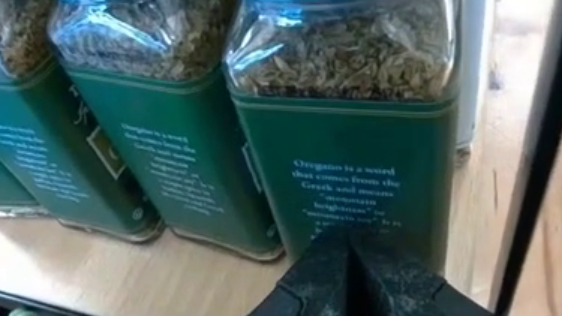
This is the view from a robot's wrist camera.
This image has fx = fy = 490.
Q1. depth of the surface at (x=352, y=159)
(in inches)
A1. 3.6 in

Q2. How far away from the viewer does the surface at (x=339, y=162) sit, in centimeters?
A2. 9.3 cm

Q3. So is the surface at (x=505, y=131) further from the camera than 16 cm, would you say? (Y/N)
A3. Y

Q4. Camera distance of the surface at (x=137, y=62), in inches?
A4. 3.9 in

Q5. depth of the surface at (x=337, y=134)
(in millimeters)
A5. 87 mm

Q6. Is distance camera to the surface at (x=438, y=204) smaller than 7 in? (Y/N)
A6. Y

